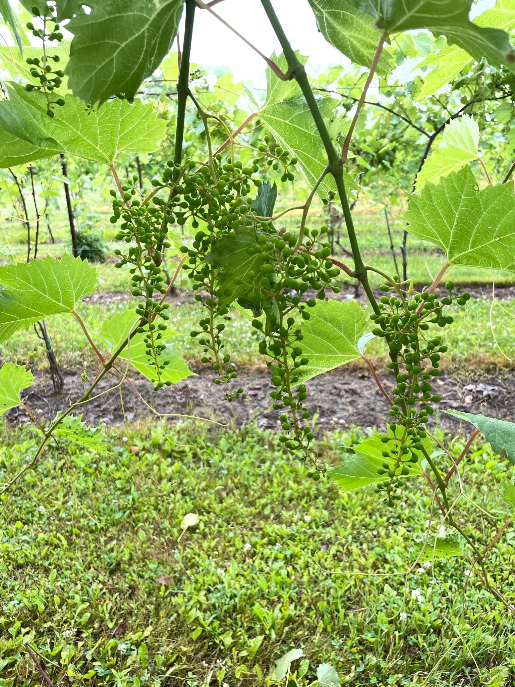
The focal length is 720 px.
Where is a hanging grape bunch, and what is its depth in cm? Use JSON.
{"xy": [411, 376], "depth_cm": 41.4}
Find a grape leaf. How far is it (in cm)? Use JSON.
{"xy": [299, 127], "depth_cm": 51.8}
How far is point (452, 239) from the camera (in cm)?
48.8
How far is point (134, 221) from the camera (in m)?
0.472
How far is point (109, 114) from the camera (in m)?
0.567
